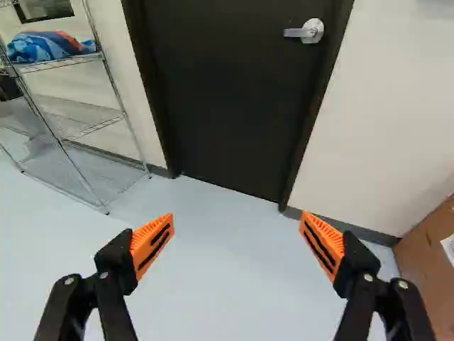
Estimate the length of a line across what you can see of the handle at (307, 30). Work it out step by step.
Physical span ≈ 15.0 cm
Opposite edges: (284, 30), (323, 30)
Span in the image = 323 - 284 = 39 px
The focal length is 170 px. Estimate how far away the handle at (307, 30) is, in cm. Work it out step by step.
Distance = focal length * physical span / span in the image = 170 * 15.0 / 39 = 65.4 cm
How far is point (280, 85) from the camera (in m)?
0.791
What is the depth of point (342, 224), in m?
1.029
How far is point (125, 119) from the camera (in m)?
1.173
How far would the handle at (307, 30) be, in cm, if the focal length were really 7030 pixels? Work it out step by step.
Distance = focal length * physical span / span in the image = 7030 * 15.0 / 39 = 2703.8 cm
